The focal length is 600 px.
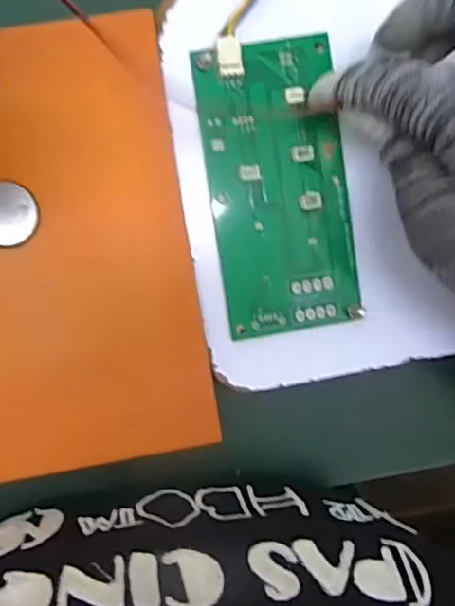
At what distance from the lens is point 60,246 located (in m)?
0.266

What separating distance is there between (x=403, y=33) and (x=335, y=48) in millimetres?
45

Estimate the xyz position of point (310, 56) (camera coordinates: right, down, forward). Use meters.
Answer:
(0.037, -0.115, 0.286)

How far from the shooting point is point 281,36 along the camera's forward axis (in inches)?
11.18

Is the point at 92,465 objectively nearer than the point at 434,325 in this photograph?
Yes

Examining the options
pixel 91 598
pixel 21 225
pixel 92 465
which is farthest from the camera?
pixel 92 465

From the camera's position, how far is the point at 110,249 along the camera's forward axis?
0.273 metres

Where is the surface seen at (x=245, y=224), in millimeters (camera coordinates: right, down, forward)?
(8, -37, 286)

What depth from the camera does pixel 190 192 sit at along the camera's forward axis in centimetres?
28.1

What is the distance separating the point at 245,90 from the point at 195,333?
11.5 cm

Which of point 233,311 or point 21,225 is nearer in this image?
point 21,225

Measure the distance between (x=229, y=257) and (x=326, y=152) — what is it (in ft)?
0.217

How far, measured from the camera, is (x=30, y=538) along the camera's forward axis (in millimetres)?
244

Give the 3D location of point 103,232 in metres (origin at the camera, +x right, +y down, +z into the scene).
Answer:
(-0.057, -0.033, 0.271)

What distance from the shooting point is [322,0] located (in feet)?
0.942

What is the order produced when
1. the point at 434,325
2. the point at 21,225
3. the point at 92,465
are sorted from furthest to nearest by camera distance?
1. the point at 434,325
2. the point at 92,465
3. the point at 21,225

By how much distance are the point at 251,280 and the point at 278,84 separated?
91 mm

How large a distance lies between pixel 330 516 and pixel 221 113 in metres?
0.188

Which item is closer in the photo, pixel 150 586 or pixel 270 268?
pixel 150 586

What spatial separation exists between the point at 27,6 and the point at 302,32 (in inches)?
5.34

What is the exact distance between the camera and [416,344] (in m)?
0.310

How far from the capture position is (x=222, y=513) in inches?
10.28

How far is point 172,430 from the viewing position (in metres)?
0.284
